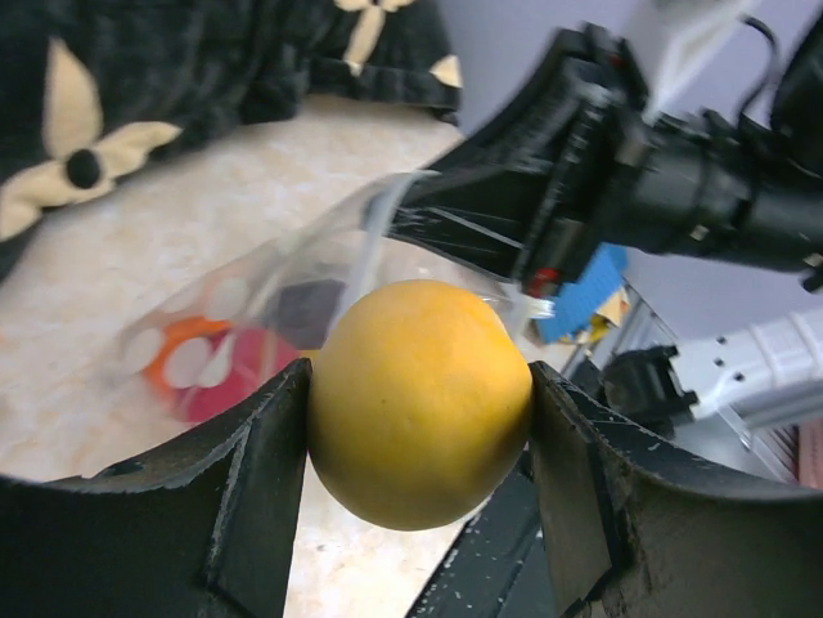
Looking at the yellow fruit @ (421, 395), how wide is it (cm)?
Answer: 5.3 centimetres wide.
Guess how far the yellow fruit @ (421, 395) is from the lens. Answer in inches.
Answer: Somewhere near 4.3 inches.
